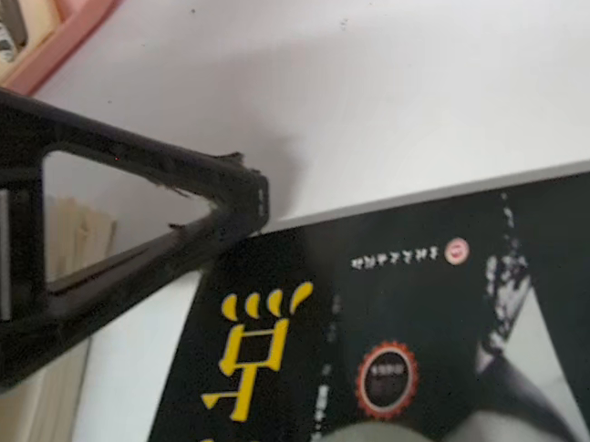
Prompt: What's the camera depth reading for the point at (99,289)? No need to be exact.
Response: approximately 7 inches

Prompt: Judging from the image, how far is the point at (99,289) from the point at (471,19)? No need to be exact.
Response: approximately 6 inches

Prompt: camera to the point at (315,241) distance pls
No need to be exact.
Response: approximately 8 inches

